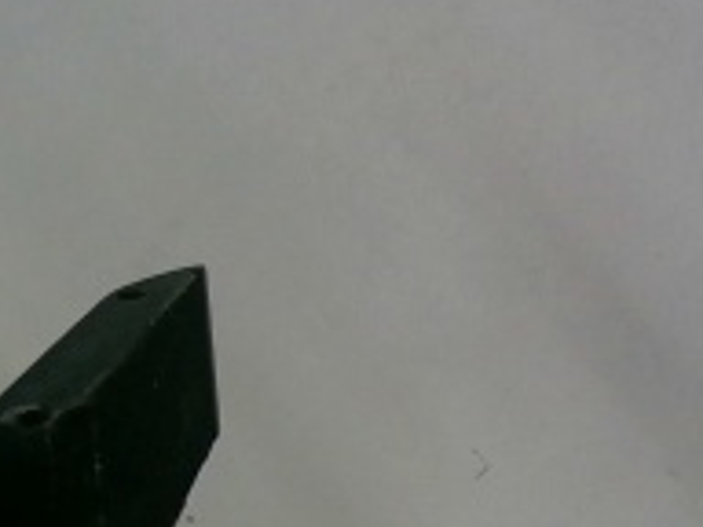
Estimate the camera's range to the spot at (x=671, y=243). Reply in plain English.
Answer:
In camera coordinates, the spot at (x=671, y=243) has a depth of 20.7 cm.
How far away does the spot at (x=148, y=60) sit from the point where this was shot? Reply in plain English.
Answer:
The spot at (x=148, y=60) sits 23.5 cm from the camera.
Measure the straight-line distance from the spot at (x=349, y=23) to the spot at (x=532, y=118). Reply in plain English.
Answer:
Straight-line distance, the spot at (x=349, y=23) to the spot at (x=532, y=118): 5.7 cm.
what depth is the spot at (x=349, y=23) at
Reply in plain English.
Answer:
The depth of the spot at (x=349, y=23) is 22.1 cm.
